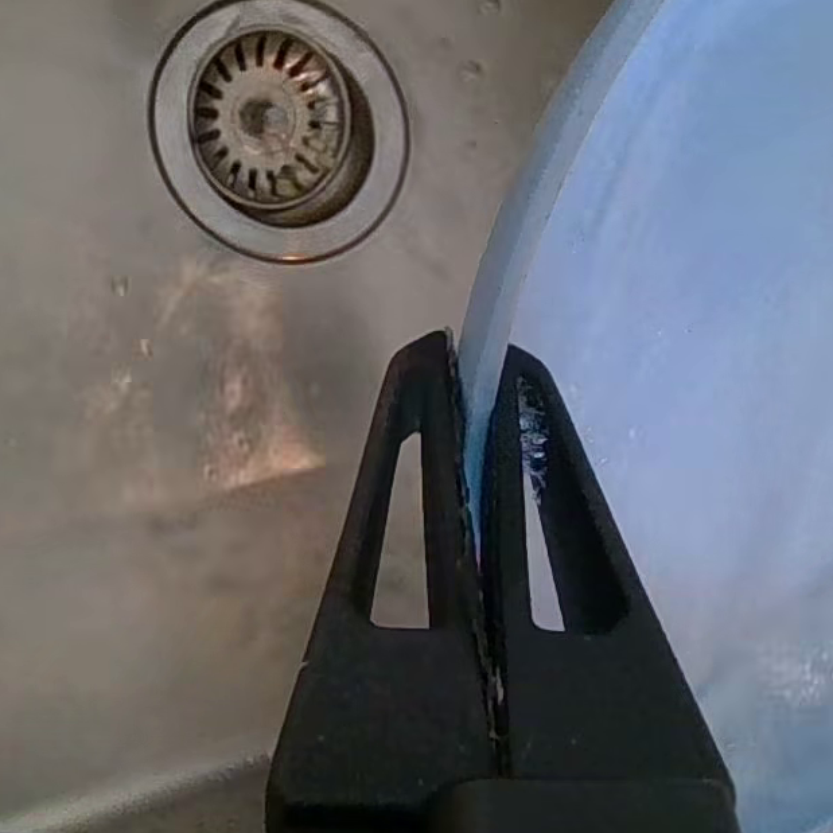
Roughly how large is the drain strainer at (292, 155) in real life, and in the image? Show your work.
Physical span: about 11.9 cm
Edges: (217, 4), (340, 250)
Span in the image = sqrt((340 - 217)^2 + (250 - 4)^2) = 275 px
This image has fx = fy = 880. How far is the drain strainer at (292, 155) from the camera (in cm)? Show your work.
Depth = focal length * physical span / span in the image = 880 * 11.9 / 275 = 38.1 cm
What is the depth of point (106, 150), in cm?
36.7
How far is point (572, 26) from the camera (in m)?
0.447
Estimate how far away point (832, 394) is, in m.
0.184
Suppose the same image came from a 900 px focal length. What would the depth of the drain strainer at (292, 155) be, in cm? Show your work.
Depth = focal length * physical span / span in the image = 900 * 11.9 / 275 = 38.9 cm
